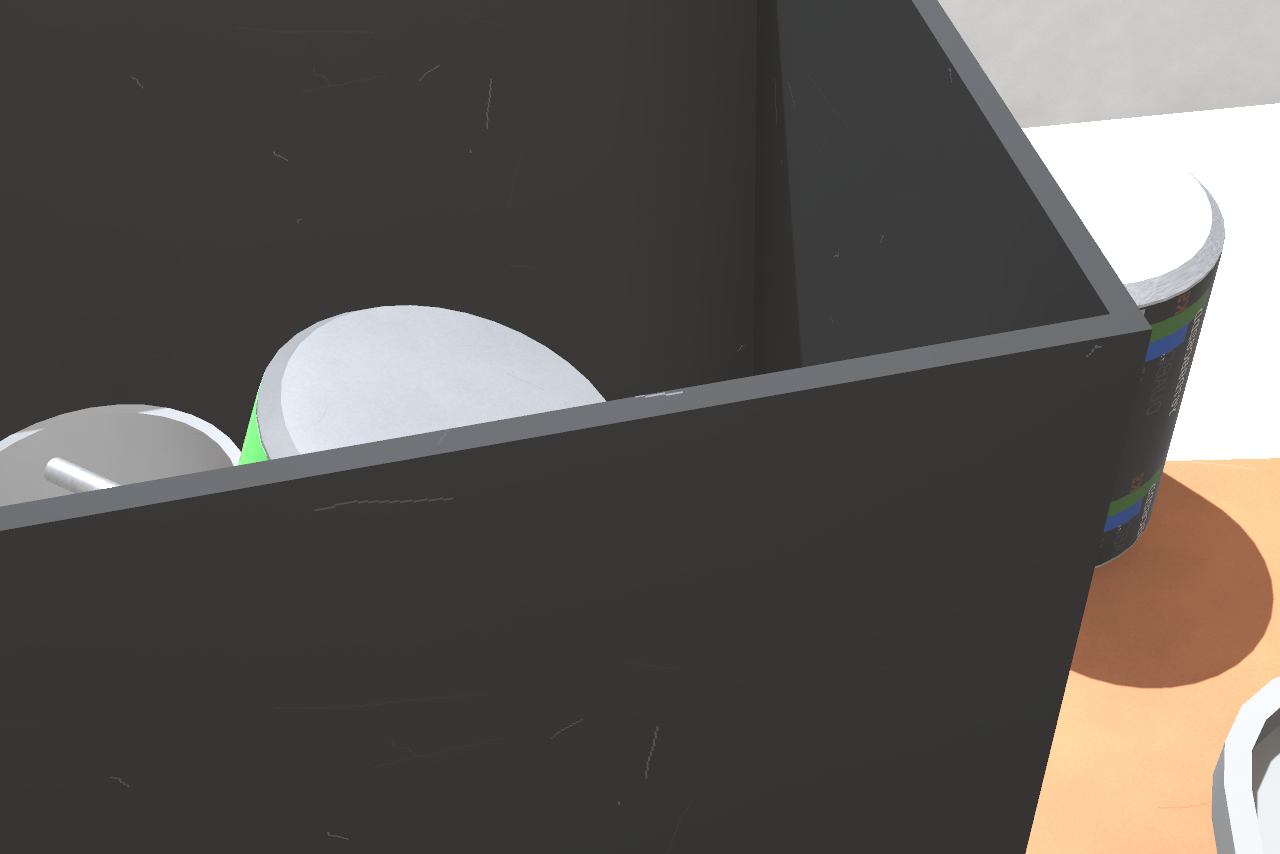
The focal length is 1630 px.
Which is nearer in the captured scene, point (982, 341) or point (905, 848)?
point (982, 341)

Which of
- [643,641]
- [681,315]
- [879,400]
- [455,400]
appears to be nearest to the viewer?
[879,400]

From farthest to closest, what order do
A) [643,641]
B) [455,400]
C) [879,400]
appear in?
[455,400], [643,641], [879,400]

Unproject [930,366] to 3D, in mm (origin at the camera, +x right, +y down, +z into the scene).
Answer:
(39, -8, 219)

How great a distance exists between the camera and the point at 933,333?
306 millimetres

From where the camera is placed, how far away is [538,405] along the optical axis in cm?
36.1

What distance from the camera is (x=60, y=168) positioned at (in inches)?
15.50

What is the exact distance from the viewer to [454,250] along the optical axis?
1.428 ft

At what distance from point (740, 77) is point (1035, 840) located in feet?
0.684

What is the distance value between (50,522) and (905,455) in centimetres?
11.5

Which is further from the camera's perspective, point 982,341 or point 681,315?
point 681,315

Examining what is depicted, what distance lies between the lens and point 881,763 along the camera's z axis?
286 mm

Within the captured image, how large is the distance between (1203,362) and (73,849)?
15.84 inches

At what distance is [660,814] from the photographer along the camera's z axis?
11.14 inches

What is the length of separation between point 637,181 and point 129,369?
147mm

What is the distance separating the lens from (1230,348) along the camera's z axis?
54.0 centimetres

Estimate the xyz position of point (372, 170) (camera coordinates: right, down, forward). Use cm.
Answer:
(-6.8, -6.5, 41.2)

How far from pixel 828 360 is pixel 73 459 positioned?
188 millimetres

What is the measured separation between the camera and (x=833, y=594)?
0.250m

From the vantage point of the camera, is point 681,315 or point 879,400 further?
point 681,315

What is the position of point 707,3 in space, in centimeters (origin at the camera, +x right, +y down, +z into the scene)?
(1.7, -10.4, 39.9)

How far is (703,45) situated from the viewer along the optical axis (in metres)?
0.407

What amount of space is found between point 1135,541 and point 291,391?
0.262 meters
